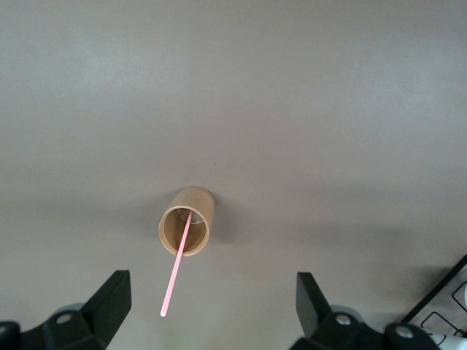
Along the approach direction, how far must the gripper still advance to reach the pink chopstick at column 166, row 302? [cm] 19.5 cm
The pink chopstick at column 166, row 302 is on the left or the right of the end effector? Left
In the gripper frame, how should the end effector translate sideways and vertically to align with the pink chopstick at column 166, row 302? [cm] Left 7.9 cm; down 13.1 cm
